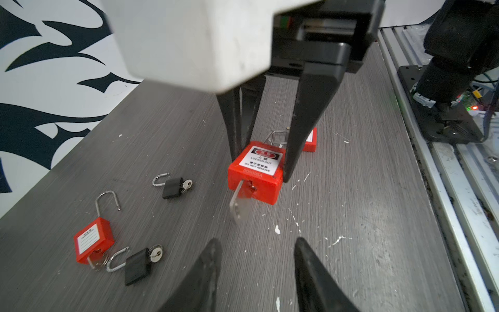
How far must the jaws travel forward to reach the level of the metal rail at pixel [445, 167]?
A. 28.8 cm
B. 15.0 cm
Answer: B. 15.0 cm
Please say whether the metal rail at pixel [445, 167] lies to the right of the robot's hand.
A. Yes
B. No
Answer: A. Yes
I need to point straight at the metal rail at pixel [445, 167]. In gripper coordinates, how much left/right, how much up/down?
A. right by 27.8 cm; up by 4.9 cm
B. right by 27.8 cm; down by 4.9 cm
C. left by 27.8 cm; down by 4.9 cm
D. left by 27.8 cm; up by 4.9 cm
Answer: B. right by 27.8 cm; down by 4.9 cm
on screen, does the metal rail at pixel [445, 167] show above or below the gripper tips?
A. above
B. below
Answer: A. above
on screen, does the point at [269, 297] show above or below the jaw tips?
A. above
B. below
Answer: B. below
